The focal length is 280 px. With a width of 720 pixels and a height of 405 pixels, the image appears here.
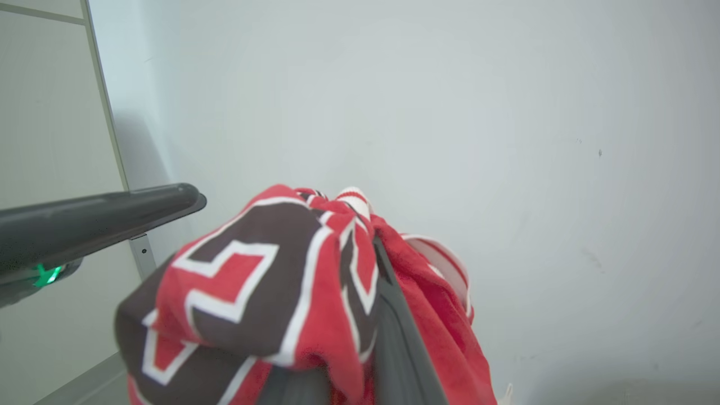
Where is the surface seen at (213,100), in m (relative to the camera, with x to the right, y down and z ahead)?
(-0.311, -0.276, 0.603)

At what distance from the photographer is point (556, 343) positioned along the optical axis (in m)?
0.452

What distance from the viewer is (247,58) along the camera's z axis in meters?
0.539

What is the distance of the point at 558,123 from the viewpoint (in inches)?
14.72

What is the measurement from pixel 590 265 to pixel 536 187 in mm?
145

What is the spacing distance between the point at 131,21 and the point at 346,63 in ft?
1.888

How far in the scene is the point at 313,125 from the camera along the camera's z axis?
1.715 ft

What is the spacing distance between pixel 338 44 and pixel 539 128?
13.74 inches

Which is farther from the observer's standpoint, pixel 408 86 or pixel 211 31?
pixel 211 31

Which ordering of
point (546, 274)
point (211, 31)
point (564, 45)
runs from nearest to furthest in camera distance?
point (564, 45) → point (546, 274) → point (211, 31)

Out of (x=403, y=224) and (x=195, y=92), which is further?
(x=195, y=92)

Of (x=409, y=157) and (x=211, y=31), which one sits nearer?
(x=409, y=157)

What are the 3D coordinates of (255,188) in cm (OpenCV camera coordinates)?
(-22.4, -8.3, 62.3)

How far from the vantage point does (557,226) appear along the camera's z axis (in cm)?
40.7

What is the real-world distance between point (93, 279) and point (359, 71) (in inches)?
26.70

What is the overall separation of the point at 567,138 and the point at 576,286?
22.9 centimetres

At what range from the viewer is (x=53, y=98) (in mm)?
473

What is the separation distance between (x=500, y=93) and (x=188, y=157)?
2.270 ft

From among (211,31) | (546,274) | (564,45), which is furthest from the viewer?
(211,31)

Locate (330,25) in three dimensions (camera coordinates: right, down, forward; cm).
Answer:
(-4.0, -34.1, 46.2)

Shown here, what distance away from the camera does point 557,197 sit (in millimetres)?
398

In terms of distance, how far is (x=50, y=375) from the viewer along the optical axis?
502mm

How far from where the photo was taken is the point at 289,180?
1.903 ft
